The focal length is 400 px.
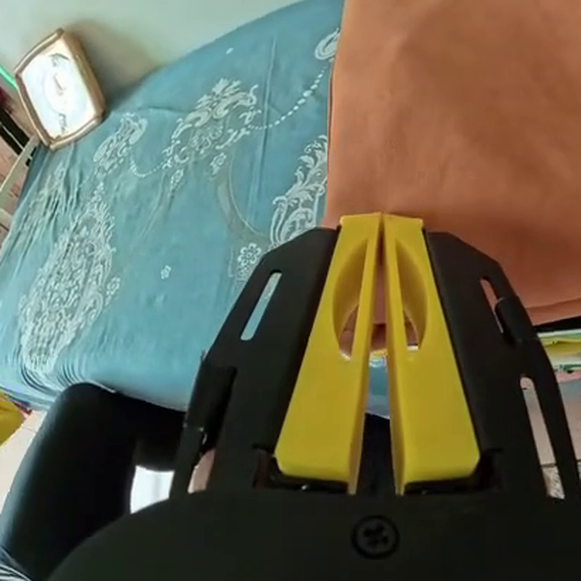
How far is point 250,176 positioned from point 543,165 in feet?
2.044

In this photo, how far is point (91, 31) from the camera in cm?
122.4

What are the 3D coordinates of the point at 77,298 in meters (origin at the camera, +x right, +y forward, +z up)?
(-0.523, 0.920, -0.032)

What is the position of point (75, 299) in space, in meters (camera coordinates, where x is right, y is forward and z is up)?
(-0.528, 0.922, -0.036)

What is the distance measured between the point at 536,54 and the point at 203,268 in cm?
60.8

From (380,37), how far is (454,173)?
0.611ft

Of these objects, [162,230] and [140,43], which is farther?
[140,43]

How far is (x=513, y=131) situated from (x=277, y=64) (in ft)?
2.828

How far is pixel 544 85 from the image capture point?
8.43 inches

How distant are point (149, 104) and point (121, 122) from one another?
146mm

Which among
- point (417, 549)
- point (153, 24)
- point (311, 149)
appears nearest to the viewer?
point (417, 549)

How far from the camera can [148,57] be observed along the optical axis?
1311 millimetres

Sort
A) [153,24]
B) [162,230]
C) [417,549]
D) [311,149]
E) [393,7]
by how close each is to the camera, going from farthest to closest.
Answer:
1. [153,24]
2. [162,230]
3. [311,149]
4. [393,7]
5. [417,549]

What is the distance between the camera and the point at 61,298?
0.967 meters

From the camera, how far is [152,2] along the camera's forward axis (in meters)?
1.110

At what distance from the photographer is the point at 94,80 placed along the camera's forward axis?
4.352ft

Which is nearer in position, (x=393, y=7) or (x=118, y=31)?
(x=393, y=7)

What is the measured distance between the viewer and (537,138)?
8.09 inches

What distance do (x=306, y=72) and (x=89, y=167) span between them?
0.842 metres

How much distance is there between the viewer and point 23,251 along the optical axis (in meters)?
1.275

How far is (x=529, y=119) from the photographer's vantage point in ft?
0.695

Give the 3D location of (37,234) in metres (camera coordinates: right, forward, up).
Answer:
(-0.893, 1.259, 0.160)
